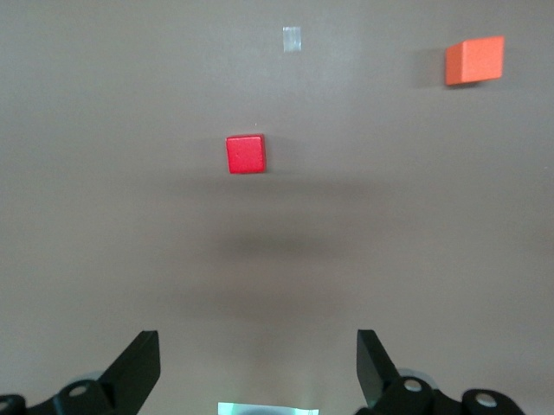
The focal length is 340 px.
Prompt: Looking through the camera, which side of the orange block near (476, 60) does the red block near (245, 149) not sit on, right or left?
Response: Right.

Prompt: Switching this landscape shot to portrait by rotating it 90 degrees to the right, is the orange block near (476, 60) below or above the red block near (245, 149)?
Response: Below.

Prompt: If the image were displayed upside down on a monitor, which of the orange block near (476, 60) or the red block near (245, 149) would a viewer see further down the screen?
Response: The orange block.

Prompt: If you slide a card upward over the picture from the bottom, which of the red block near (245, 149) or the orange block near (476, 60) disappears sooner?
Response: The red block.

